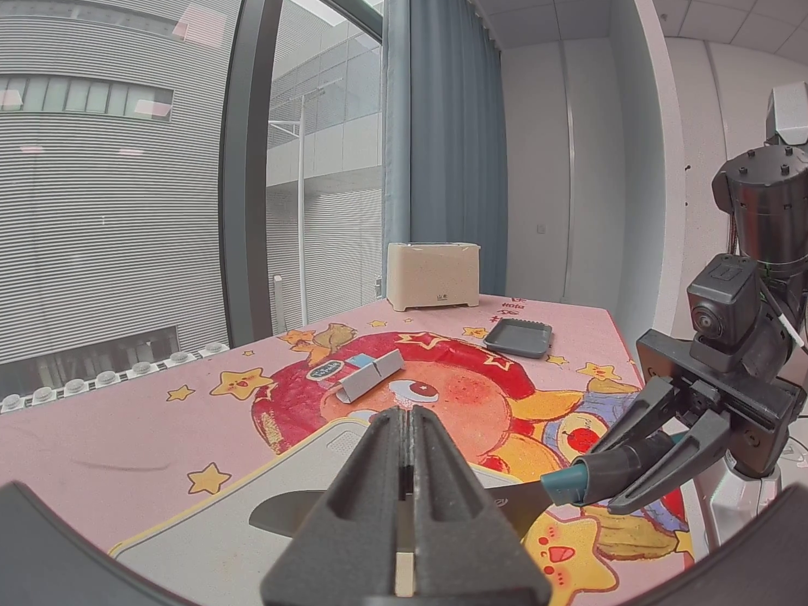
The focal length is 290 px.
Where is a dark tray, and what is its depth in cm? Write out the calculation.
Position in the image: (511, 336)
Opposite edges: (489, 332), (550, 342)
Span in the image = sqrt((550 - 489)^2 + (342 - 332)^2) = 62 px
True span ≈ 11.3 cm
Distance = focal length * true span / span in the image = 290 * 11.3 / 62 = 52.9 cm
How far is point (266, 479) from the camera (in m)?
0.181
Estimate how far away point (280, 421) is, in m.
0.265
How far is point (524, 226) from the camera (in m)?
2.505
